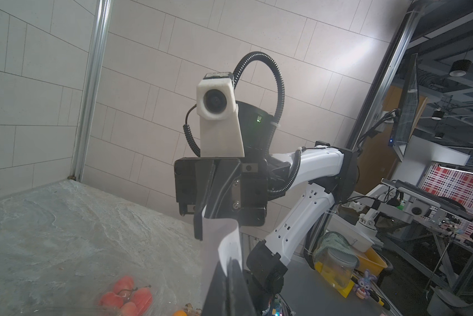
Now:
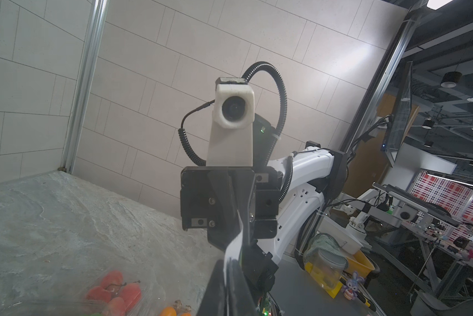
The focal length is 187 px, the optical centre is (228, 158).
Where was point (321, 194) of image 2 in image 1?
[330, 195]
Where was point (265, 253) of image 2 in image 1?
[274, 254]
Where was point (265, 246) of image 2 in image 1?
[273, 247]
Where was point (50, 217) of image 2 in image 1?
[62, 225]
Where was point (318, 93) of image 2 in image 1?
[321, 91]
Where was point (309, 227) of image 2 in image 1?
[318, 226]
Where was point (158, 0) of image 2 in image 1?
[158, 8]
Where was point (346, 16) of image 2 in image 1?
[347, 11]
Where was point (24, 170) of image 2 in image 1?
[35, 180]
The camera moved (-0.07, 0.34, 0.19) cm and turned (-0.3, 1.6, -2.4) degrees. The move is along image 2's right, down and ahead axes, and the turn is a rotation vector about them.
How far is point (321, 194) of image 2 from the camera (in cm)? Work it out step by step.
Same point in image 1: (330, 195)
Lens distortion: small
Without the rotation = (330, 195) rotated by (0.3, -1.6, 2.4) degrees = (322, 198)
Parallax in y = 198 - 194 = 4 px, too small to triangulate
Estimated depth ≈ 44.1 cm
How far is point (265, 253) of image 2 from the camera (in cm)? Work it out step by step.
Same point in image 1: (274, 254)
Lens distortion: small, but non-square pixels can throw off triangulation
Estimated depth ≈ 40.8 cm
